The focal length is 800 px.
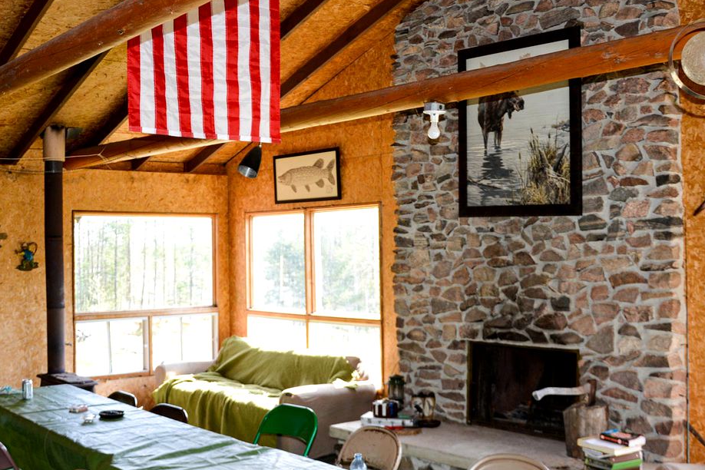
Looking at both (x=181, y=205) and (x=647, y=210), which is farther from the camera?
(x=181, y=205)

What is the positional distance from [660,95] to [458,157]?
1.78m

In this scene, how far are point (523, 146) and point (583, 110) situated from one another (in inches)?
21.8

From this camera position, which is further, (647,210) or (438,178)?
(438,178)

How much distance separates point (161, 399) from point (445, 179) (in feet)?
13.5

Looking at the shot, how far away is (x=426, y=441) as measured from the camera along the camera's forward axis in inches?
248

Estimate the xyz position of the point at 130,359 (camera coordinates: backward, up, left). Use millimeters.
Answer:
(-9490, -1492, 2675)

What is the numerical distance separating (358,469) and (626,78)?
3809mm

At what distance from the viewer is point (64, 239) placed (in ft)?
29.2

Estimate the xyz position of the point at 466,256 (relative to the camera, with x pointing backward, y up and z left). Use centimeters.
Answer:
(-694, -18, -98)

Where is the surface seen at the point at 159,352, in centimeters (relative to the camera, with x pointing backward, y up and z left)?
(-972, -144, 238)

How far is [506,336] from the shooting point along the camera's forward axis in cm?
661

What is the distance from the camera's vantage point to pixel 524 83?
4.77m

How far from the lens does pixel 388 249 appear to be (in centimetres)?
796

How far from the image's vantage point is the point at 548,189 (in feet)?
20.9

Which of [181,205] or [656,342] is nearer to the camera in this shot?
[656,342]

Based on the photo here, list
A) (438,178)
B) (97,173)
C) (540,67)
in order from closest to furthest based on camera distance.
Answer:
(540,67) < (438,178) < (97,173)

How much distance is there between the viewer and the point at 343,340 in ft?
28.0

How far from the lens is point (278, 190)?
30.5ft

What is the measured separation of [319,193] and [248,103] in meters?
4.12

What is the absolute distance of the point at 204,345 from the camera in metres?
10.1

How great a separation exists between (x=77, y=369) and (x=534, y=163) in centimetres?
571

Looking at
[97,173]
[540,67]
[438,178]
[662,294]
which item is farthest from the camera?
[97,173]
